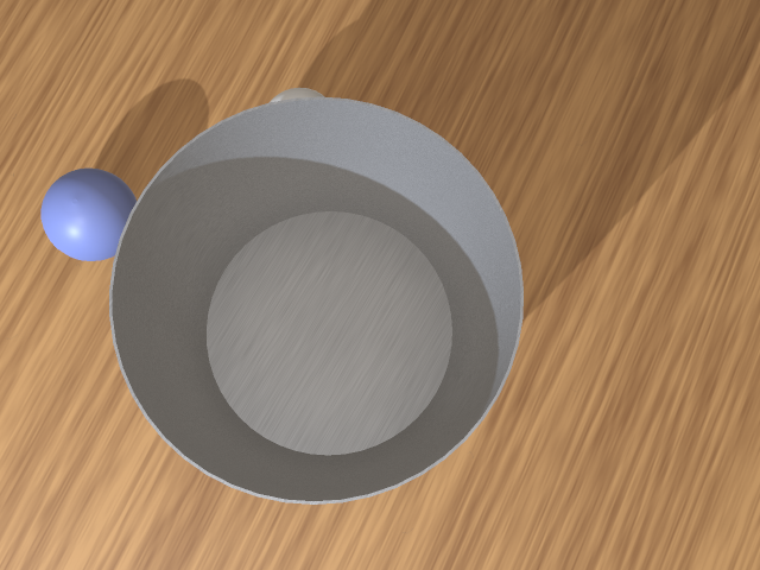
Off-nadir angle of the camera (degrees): 11
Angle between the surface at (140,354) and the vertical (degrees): 4
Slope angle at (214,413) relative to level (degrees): 77
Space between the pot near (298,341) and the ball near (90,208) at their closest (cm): 3.9
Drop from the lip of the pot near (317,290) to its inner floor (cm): 11.6
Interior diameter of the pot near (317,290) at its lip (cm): 16.8
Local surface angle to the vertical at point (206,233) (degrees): 11
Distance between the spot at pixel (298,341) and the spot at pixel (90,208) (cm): 12.8
